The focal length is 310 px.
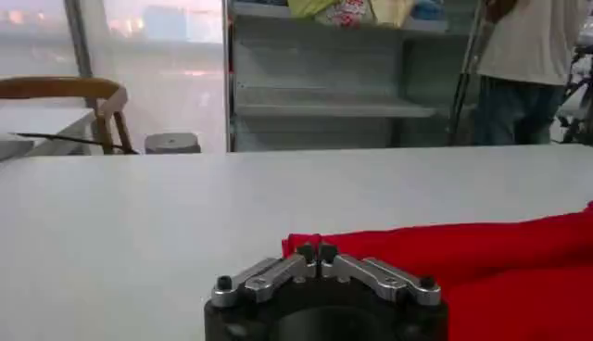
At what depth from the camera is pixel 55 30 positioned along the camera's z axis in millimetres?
1441

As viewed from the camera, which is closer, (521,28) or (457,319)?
(457,319)

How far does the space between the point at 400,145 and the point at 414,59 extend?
0.45 metres

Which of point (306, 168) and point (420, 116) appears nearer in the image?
point (306, 168)

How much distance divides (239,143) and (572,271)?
1.45 metres

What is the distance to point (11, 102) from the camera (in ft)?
4.70

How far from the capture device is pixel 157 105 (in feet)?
5.45

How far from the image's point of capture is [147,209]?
1.166ft

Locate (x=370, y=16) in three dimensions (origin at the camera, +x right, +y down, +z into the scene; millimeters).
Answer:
(274, -597, 1149)

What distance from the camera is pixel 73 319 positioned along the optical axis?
216 millimetres

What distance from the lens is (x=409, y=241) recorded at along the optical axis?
0.29 m

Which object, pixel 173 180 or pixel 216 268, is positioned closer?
pixel 216 268

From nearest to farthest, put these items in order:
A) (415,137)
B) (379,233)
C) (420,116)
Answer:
(379,233), (420,116), (415,137)

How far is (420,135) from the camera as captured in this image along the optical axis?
60.96 inches

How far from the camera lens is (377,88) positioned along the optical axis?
1.66 meters

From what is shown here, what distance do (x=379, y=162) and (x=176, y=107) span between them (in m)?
1.44

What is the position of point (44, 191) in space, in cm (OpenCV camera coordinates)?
(-31.7, 2.1, 37.9)

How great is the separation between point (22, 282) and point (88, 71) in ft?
5.40

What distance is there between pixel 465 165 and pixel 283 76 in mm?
1145

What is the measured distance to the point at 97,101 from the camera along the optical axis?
61.50 inches

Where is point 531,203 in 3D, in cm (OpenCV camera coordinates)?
(33.3, 4.2, 43.2)

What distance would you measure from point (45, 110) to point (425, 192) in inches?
33.87

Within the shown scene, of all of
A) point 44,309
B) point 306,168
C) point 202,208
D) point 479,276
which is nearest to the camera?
point 44,309
